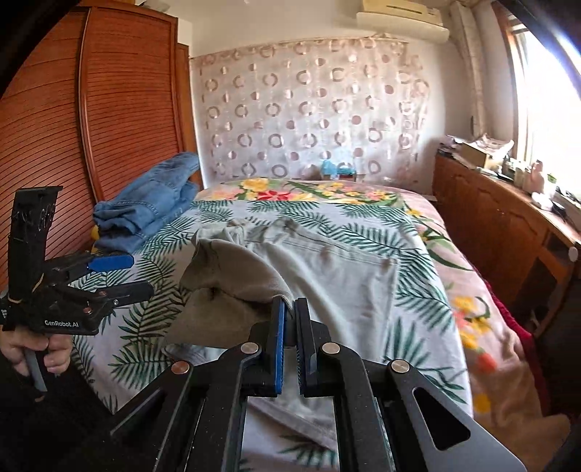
> closer to camera: the spot at pixel [338, 357] or the spot at pixel [229, 215]?
The spot at pixel [338, 357], it seems.
> The spot at pixel [215, 177] or the spot at pixel [137, 342], which one's closer?
Going with the spot at pixel [137, 342].
> Can you tell how far the spot at pixel [256, 57] is from the camera?
The spot at pixel [256, 57] sits about 61.5 inches away.
> How far back from the lens is the spot at pixel [210, 69]?
About 66.0 inches from the camera.
